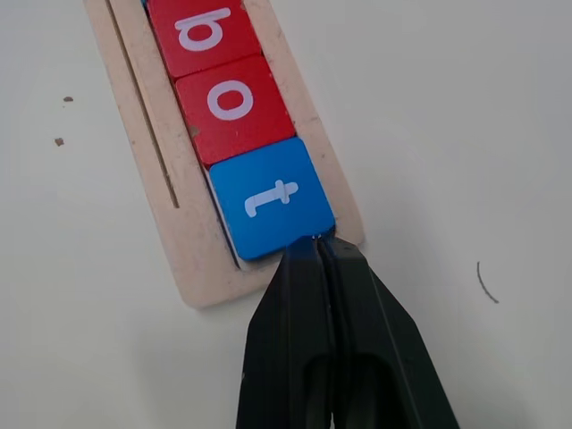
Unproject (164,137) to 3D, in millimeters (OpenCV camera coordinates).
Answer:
(-39, -26, 117)

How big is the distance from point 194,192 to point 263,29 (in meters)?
0.066

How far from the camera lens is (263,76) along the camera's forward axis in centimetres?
11.9

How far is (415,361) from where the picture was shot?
0.060 metres

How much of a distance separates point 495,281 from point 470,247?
14 mm

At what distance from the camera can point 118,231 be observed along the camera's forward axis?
4.67 inches

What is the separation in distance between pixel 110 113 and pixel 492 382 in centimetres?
16.1

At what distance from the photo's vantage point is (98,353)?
113 millimetres

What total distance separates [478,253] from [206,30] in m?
0.123

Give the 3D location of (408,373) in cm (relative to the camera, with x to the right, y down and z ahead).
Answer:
(2.1, 2.6, 5.8)

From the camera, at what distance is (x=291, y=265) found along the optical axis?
0.248 feet

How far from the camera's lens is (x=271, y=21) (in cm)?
13.0

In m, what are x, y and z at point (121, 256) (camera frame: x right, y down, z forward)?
(-0.053, 0.014, 0.117)

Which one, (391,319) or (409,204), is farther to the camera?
(409,204)

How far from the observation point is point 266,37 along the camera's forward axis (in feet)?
0.419

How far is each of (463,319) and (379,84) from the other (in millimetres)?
90

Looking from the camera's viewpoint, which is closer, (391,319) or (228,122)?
(391,319)

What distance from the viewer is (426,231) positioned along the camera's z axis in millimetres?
122

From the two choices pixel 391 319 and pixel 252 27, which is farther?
pixel 252 27

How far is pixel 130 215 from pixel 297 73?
0.254ft

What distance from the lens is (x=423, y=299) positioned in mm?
118
